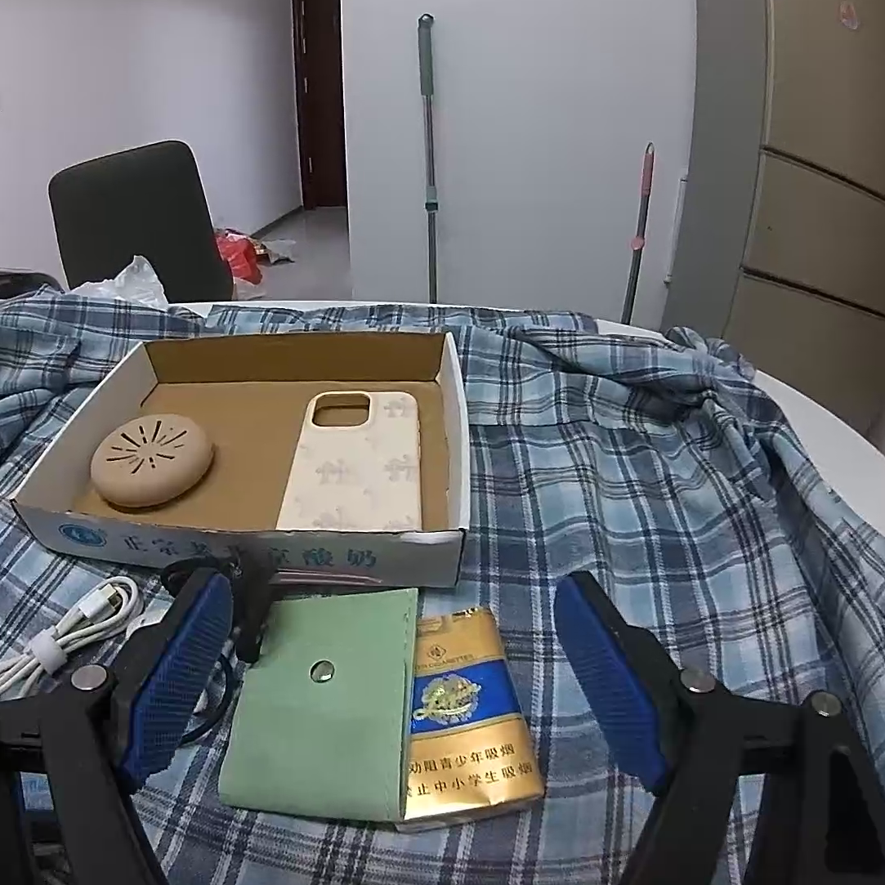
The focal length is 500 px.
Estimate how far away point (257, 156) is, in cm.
303.8
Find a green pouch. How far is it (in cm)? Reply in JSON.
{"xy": [310, 749], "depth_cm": 15.3}
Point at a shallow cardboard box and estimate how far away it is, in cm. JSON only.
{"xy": [248, 388], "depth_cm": 36.5}
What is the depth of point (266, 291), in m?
2.571
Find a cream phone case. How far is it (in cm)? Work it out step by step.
Pixel: (351, 476)
Endpoints: (292, 461), (419, 461)
Size in pixels = 419 − 292 = 127 px
Physical size ≈ 7.2 cm
Depth = focal length × physical size / size in pixels = 500 × 7.2 / 127 = 28.3 cm
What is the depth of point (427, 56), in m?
1.021
